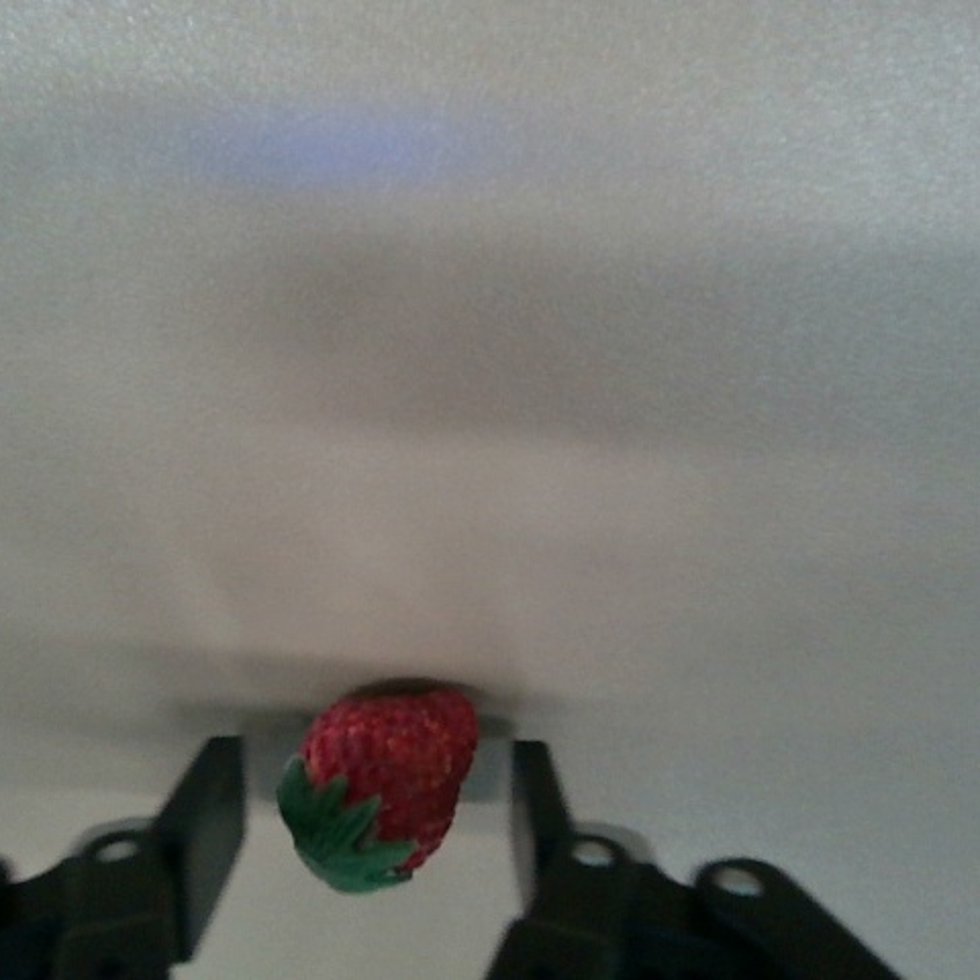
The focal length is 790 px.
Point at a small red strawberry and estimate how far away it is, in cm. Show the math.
Pixel: (372, 787)
Edges: (324, 878), (429, 686)
Size in the image = √((429 − 324)² + (878 − 686)²) = 219 px
Actual size ≈ 3.7 cm
Distance = focal length × actual size / size in the image = 790 × 3.7 / 219 = 13.3 cm
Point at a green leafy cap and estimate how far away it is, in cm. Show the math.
Pixel: (335, 842)
Edges: (290, 763), (386, 887)
Size in the image = √((386 − 290)² + (887 − 763)²) = 157 px
Actual size ≈ 2.6 cm
Distance = focal length × actual size / size in the image = 790 × 2.6 / 157 = 13.1 cm
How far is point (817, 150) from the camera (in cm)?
11.5
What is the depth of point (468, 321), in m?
0.125
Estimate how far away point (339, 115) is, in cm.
11.4
